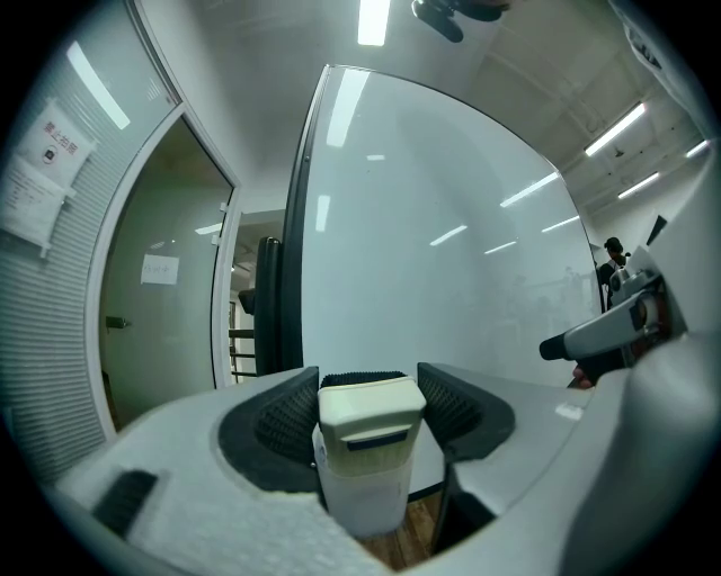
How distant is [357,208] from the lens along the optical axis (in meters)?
0.175

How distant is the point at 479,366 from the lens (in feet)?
0.570

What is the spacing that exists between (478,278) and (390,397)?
19.4cm

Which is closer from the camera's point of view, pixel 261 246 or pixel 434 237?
pixel 261 246

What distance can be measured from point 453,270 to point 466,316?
0.057 meters

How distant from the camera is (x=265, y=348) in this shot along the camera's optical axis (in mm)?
124

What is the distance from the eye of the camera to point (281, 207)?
4.809 feet

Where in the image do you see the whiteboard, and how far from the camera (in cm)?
(451,248), 19.2 cm

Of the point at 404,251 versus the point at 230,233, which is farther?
the point at 230,233

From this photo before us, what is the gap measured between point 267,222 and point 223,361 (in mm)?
1420

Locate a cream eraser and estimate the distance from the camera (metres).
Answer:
[371,414], 0.061 metres

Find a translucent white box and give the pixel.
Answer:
[364, 500]

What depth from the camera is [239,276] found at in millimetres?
3439

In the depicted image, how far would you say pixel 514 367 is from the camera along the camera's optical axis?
186 mm

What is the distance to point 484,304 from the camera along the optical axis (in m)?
0.189

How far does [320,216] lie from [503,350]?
0.285 metres

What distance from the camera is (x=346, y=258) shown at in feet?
0.535

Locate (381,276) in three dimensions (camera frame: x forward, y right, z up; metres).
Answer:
(0.167, 0.018, 0.011)

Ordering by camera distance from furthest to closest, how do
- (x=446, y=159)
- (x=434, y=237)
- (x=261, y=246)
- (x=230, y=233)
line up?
(x=230, y=233) > (x=446, y=159) > (x=434, y=237) > (x=261, y=246)

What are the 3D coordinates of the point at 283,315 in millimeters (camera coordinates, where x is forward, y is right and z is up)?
(139, -70, -25)
